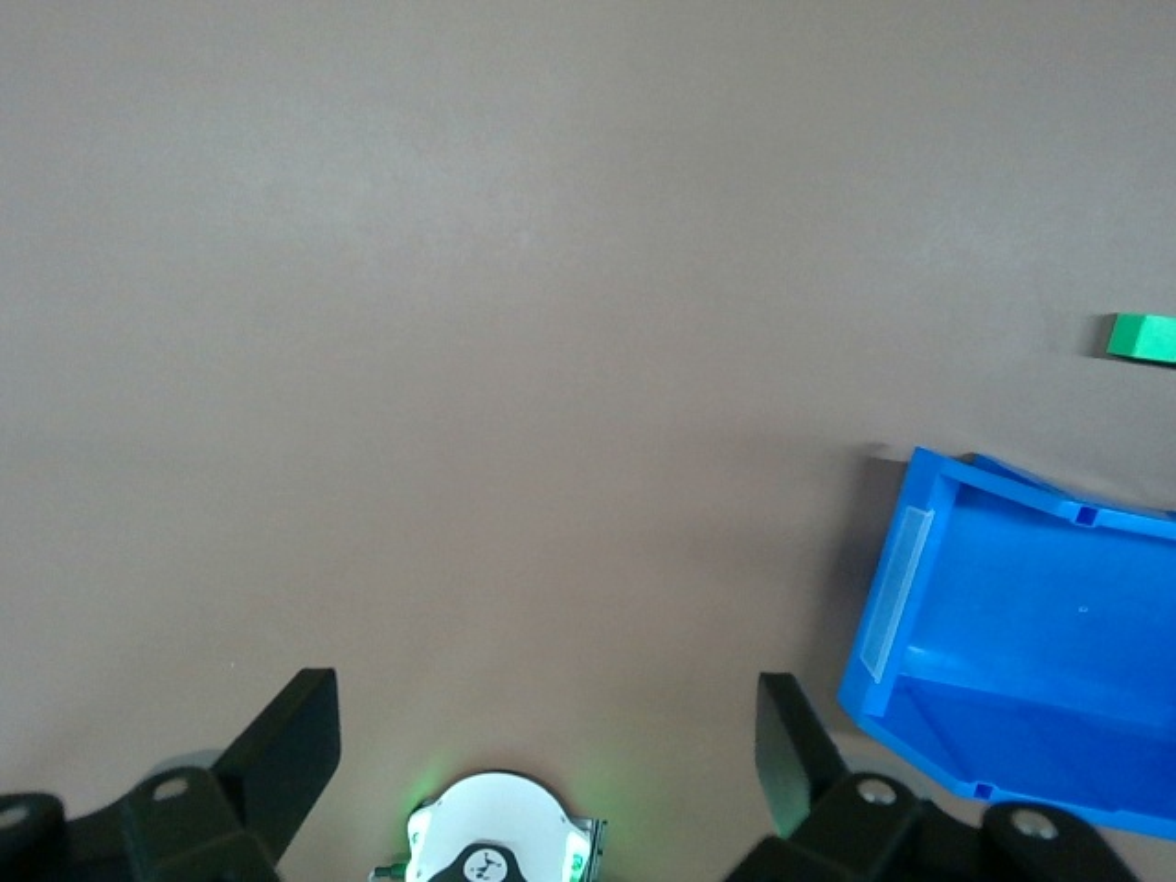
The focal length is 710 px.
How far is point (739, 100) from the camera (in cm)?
57.5
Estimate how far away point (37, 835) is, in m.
0.10
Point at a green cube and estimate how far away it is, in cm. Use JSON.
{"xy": [1143, 335], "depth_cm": 56.5}
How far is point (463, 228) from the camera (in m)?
0.61
